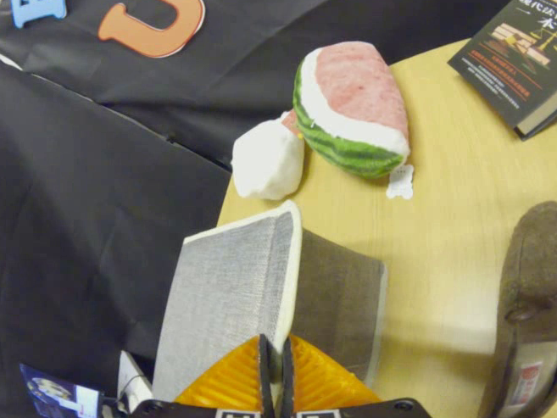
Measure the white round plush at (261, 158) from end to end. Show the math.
True size ≈ 12.5 cm
Endpoints: (232, 156), (303, 161)
Size in pixels = √((303 - 232)² + (161 - 156)²) = 71 px
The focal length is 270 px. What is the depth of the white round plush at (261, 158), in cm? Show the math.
Depth = focal length · true size / size in pixels = 270 · 12.5 / 71 = 47.5 cm
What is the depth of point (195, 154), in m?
1.002
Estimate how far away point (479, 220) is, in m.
0.237
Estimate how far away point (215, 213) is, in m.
1.071
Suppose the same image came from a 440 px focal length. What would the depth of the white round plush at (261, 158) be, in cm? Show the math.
Depth = focal length · true size / size in pixels = 440 · 12.5 / 71 = 77.5 cm
